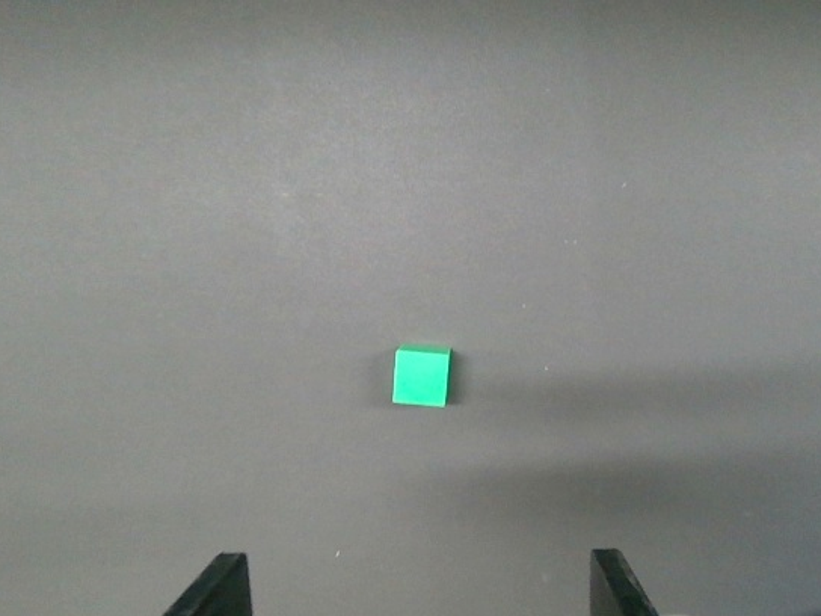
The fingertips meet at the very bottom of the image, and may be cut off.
(1) How far sideways, vertically and forward or back is the green cube from the tool tip? Give it in millimeters.
Solution: 15 left, 37 up, 232 forward
